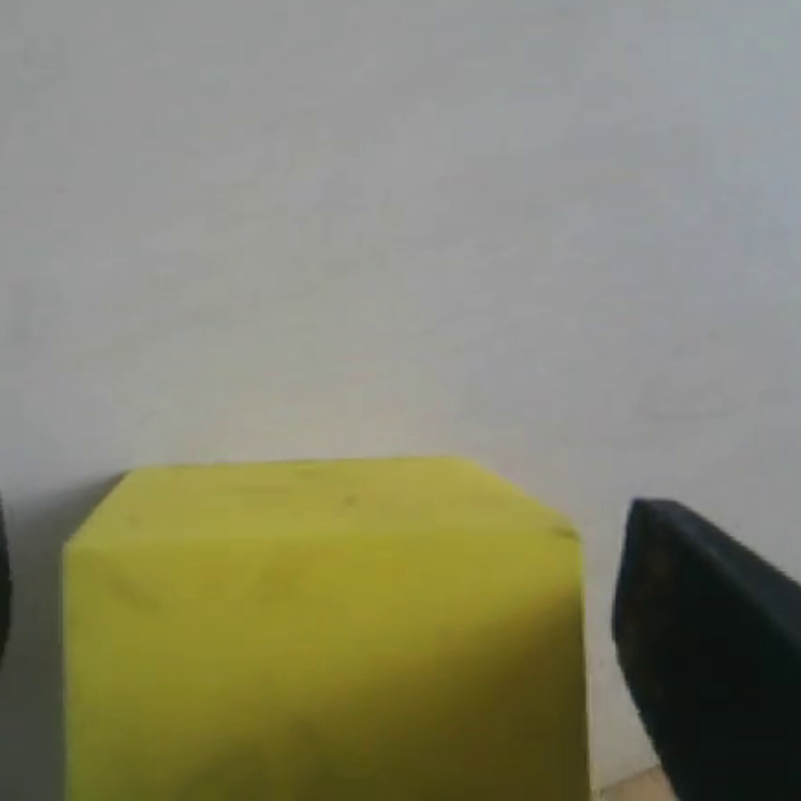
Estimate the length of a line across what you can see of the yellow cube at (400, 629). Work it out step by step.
Physical span ≈ 5.7 cm
Edges: (65, 629), (581, 629)
Apparent span = 581 - 65 = 516 px
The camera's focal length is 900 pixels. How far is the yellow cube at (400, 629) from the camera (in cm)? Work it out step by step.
Depth = focal length × physical span / apparent span = 900 × 5.7 / 516 = 9.9 cm
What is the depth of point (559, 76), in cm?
16.7
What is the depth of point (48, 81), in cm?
15.9
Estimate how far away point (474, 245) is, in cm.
16.4
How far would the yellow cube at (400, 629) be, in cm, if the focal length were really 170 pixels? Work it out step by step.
Depth = focal length × physical span / apparent span = 170 × 5.7 / 516 = 1.9 cm
